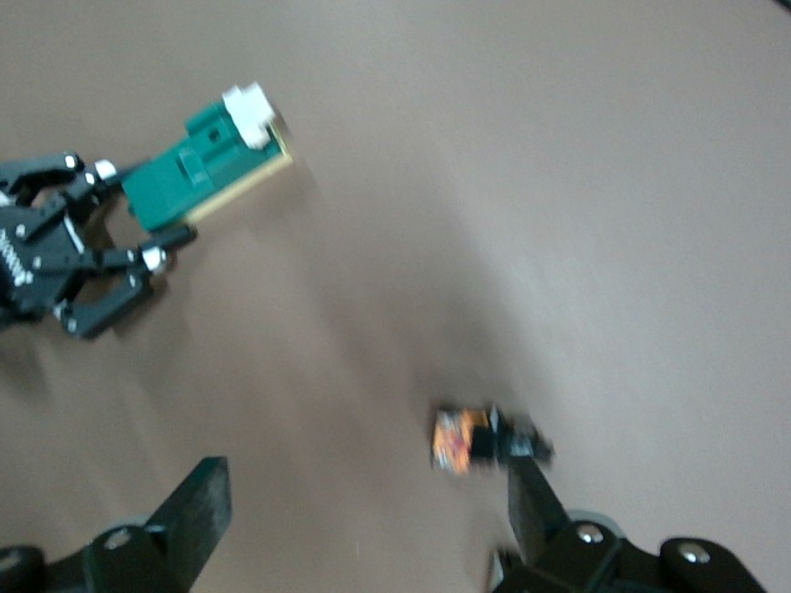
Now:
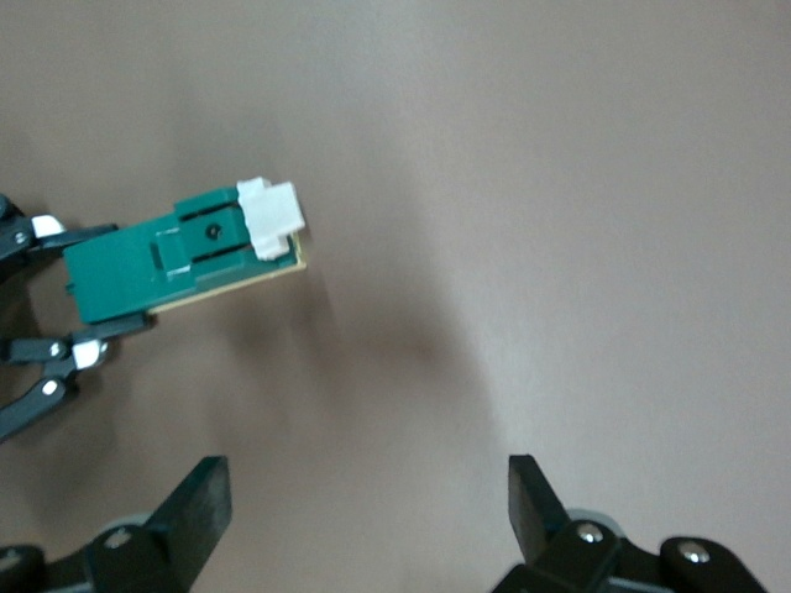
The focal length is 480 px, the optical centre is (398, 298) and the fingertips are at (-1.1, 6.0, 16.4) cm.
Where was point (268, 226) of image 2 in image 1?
[249, 120]
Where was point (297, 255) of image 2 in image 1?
[280, 146]
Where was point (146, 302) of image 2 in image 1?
[183, 203]
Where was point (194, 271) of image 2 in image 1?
[207, 167]
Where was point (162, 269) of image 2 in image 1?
[188, 178]
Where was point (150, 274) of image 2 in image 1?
[181, 184]
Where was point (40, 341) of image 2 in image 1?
[120, 250]
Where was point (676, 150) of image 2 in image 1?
out of view
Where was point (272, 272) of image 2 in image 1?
[266, 165]
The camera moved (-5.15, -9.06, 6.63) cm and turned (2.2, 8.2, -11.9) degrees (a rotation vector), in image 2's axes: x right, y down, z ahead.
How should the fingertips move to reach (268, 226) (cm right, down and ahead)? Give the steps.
Match in image 1: (249, 120)
Lens distortion: small
Without the rotation = (249, 120) rotated by (-2.2, -8.2, 11.9) degrees = (214, 97)
Parallax in y = 97 - 226 = -129 px
Pixels from centre = 97 - 298 = -201 px
Depth = (focal length * move down - pixels from centre * move ahead) / parallax = (480 * (-9.06) - (-201) * 6.63) / (-129) = (-4348.8 - (-1332.63)) / (-129) = -3016.17 / (-129) = 23.4 cm
Right of the camera = (x - centre x) * depth / focal length = (268 - 398) * 23.4 / 480 = -6.3 cm
Down from the camera = (y - centre y) * depth / focal length = (226 - 298) * 23.4 / 480 = -3.5 cm
Offset = (right, down, depth) - fingertips = (-6.3, -3.5, 23.4) - (-1.1, 6.0, 16.4) = (-5.2, -9.5, 7.0) cm
If I closed now, would that point be between the fingertips? no
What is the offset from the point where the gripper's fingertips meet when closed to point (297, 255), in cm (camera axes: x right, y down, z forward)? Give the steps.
Match in image 1: (280, 146)
Lens distortion: small
Without the rotation = (280, 146) rotated by (-2.2, -8.2, 11.9) degrees = (240, 131)
Parallax in y = 131 - 255 = -124 px
Pixels from centre = 131 - 298 = -167 px
Depth = (focal length * move down - pixels from centre * move ahead) / parallax = (480 * (-9.06) - (-167) * 6.63) / (-124) = (-4348.8 - (-1107.21)) / (-124) = -3241.59 / (-124) = 26.1 cm
Right of the camera = (x - centre x) * depth / focal length = (297 - 398) * 26.1 / 480 = -5.5 cm
Down from the camera = (y - centre y) * depth / focal length = (255 - 298) * 26.1 / 480 = -2.3 cm
Offset = (right, down, depth) - fingertips = (-5.5, -2.3, 26.1) - (-1.1, 6.0, 16.4) = (-4.4, -8.3, 9.7) cm
If I closed now, would that point be between the fingertips? no
